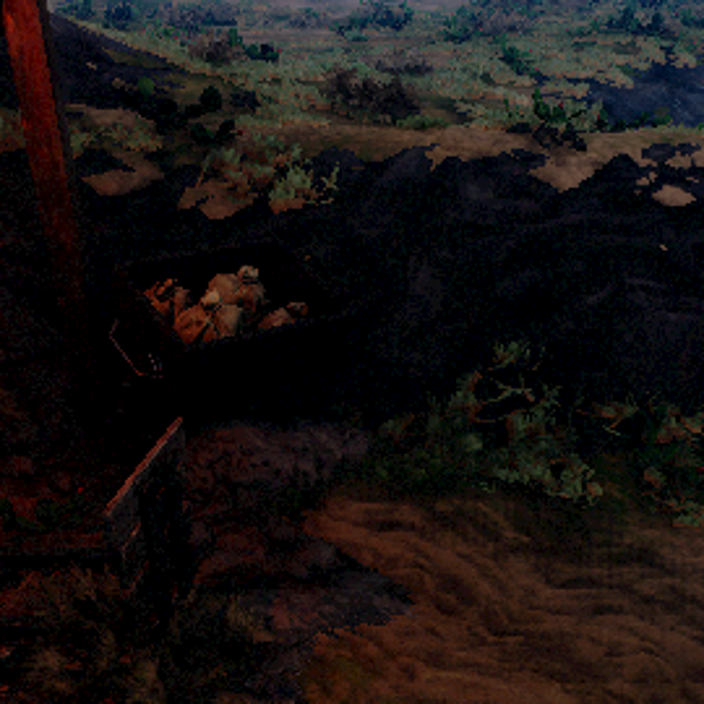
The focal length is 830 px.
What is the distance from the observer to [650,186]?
8.99 meters

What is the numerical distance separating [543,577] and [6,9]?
4.88m

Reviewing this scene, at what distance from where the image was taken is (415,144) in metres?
8.94

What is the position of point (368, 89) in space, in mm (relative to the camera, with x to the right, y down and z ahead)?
(120, -3259, 12064)

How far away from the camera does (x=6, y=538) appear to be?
4.88 m

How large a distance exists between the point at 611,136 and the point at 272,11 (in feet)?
95.8

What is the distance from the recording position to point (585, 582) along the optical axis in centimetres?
522

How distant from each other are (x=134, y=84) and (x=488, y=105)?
6019 mm

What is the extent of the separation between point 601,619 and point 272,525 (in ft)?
6.55

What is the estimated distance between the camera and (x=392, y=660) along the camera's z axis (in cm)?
400

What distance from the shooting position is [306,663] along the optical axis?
3937 millimetres

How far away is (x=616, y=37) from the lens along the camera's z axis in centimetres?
2365

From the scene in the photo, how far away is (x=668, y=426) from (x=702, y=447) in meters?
0.41

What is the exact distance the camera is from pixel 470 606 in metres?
4.87

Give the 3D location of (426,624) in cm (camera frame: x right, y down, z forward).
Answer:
(42, 155, 459)

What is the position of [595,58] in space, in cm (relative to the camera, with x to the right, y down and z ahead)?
(504, -596, 2071)

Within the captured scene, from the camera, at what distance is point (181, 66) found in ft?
41.3

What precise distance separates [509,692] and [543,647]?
0.63 meters
